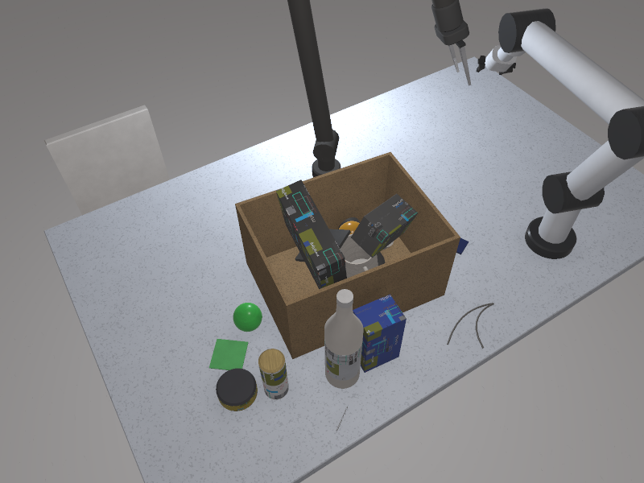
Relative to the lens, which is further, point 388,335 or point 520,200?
point 520,200

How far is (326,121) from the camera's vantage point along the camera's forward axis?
4.759 feet

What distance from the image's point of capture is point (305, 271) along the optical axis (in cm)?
139.4

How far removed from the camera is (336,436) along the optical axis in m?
1.133

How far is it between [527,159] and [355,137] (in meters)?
0.518

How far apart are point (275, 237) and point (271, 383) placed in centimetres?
39.6

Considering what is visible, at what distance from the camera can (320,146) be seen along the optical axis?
1.494m

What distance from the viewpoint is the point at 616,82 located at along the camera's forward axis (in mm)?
1095

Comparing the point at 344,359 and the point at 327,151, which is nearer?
the point at 344,359

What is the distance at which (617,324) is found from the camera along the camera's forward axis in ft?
7.553

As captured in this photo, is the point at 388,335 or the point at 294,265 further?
the point at 294,265

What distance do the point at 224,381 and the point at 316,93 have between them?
2.360ft

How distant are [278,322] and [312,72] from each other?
60.0cm

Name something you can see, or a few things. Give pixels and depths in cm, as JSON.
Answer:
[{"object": "can", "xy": [237, 390], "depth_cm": 116.3}, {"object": "bottle", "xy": [343, 343], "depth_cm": 105.1}, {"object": "box", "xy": [311, 235], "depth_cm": 107.2}, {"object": "tile", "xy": [229, 354], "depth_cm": 125.2}]

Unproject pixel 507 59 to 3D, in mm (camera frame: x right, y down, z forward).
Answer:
(493, -485, 1477)

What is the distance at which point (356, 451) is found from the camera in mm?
1987

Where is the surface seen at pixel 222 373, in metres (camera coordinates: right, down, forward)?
(-0.219, 0.290, 1.226)

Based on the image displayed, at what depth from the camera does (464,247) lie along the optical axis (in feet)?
4.706
